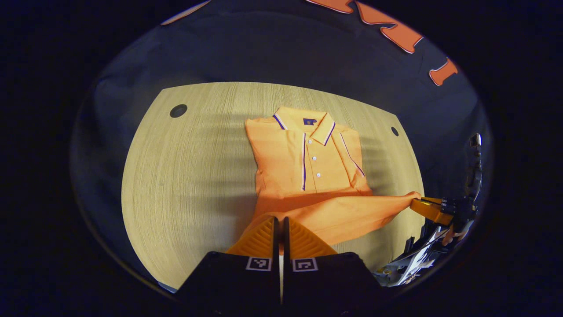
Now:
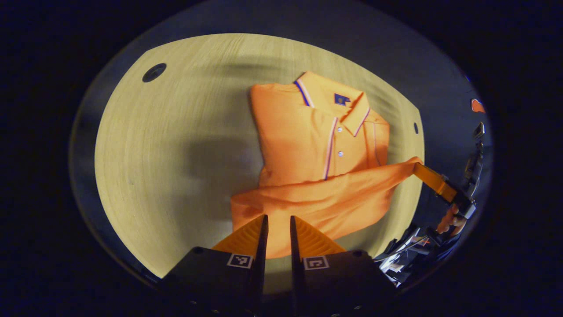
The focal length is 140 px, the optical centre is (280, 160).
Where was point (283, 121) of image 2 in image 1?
[267, 141]
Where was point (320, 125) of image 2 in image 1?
[294, 141]
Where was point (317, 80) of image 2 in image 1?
[289, 111]
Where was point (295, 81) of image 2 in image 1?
[274, 114]
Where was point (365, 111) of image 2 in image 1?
[330, 126]
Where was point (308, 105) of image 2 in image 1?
[283, 128]
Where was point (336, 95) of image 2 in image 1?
[304, 119]
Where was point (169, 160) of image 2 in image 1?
[193, 169]
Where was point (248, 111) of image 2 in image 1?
[245, 137]
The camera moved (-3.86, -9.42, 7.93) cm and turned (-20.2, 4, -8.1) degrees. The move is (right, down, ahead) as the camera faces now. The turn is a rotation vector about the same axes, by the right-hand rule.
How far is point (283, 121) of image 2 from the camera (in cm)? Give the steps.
Same point in image 1: (267, 141)
Lens distortion: too large to triangulate
Estimated depth ≈ 19.4 cm
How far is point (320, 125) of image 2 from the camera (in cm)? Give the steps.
Same point in image 1: (294, 141)
Lens distortion: too large to triangulate
Estimated depth ≈ 21.2 cm
